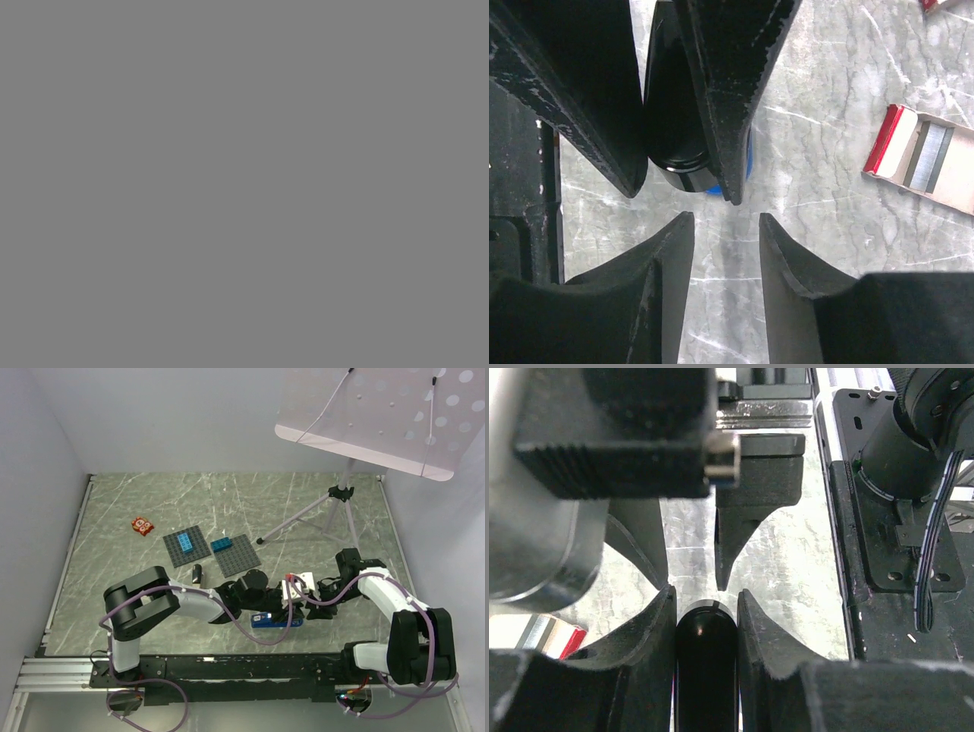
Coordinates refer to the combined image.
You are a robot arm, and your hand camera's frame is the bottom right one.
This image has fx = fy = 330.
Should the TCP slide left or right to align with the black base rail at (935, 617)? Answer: Right, judging by the image.
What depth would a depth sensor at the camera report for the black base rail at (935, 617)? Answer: That's 8.8 inches.
